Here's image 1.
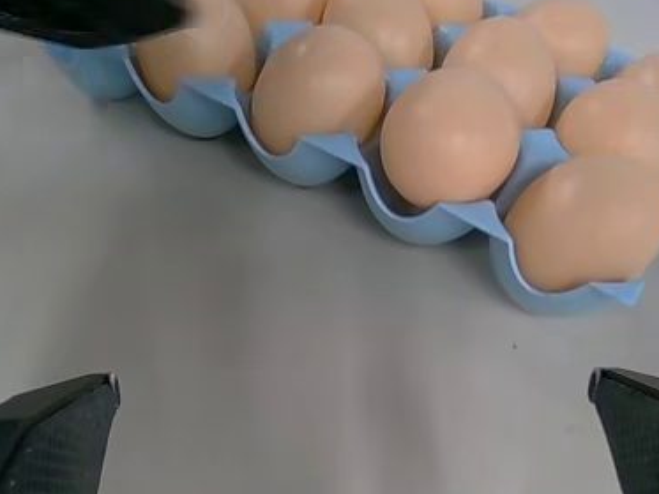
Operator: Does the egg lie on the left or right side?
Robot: right
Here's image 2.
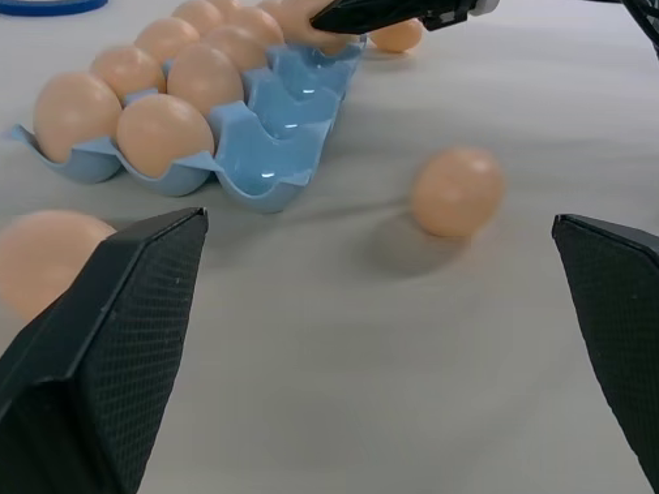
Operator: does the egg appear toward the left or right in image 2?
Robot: left
